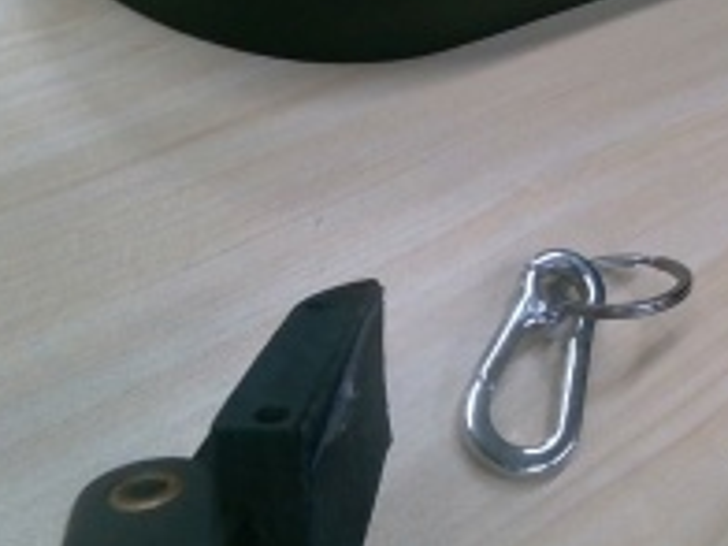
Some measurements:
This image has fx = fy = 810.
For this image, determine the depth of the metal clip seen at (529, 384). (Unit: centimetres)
15.9 centimetres.
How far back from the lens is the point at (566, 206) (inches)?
7.3 inches.
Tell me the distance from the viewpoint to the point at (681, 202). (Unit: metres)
0.190 metres.
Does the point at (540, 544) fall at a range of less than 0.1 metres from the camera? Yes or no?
No.
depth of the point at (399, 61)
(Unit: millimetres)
199 millimetres.
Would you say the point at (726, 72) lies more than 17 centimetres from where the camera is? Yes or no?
Yes.
